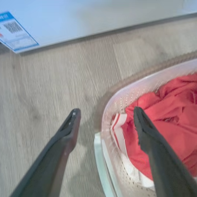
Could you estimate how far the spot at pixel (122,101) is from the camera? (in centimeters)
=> 25 centimeters
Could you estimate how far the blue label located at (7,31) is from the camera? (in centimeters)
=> 29 centimeters
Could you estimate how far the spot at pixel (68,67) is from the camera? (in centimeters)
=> 37 centimeters
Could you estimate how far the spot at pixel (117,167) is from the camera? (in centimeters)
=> 21 centimeters
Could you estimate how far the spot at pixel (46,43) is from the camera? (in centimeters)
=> 35 centimeters
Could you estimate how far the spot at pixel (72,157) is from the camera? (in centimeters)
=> 33 centimeters
